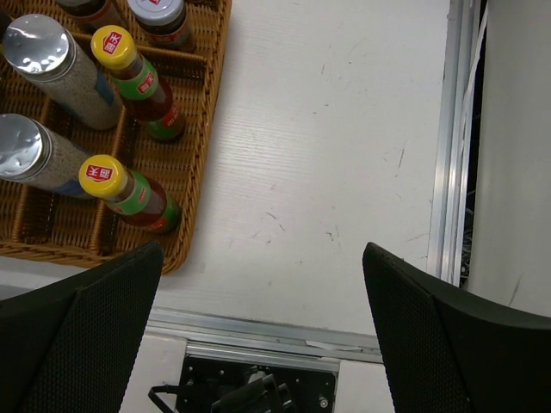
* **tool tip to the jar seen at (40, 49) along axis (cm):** 22.2
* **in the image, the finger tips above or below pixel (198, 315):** above
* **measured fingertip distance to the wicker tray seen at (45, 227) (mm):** 393
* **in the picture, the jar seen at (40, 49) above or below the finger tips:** above
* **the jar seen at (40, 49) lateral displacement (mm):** 208 to the left
